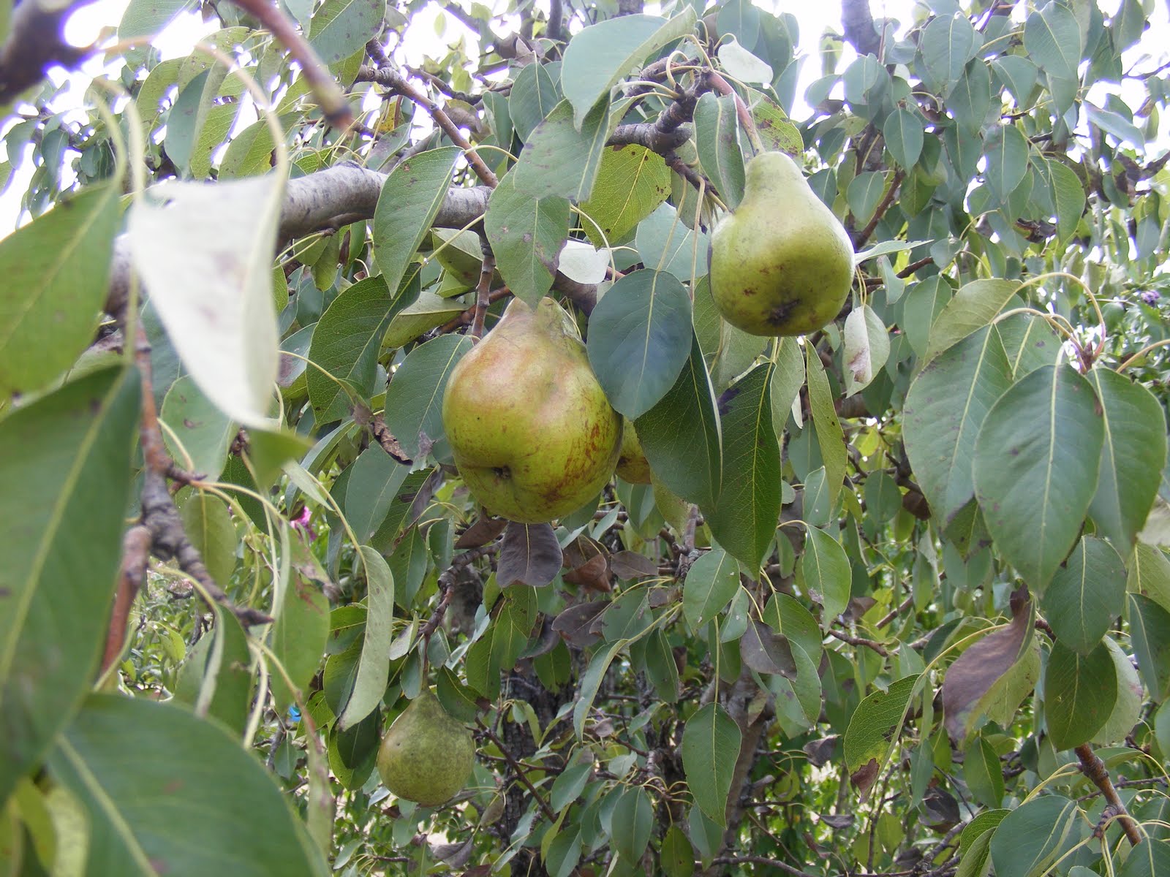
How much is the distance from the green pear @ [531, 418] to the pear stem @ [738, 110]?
15cm
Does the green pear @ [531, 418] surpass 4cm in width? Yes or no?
yes
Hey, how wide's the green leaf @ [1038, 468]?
4cm
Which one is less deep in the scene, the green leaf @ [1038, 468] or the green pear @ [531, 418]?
the green leaf
